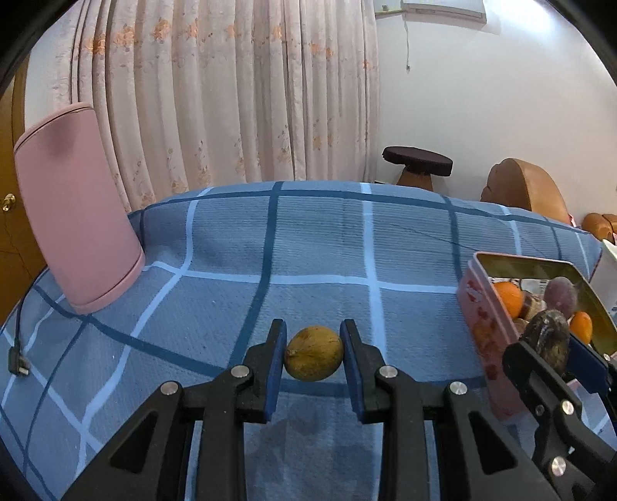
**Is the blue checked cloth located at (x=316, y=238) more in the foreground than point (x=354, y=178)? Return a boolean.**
True

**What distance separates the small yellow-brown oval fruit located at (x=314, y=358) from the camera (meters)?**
About 0.099 m

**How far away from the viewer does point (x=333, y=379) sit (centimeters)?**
About 14.7 cm

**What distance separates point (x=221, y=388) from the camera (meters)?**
About 0.067 m

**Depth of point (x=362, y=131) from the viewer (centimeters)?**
About 187.5 cm

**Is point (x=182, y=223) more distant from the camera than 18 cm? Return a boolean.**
True

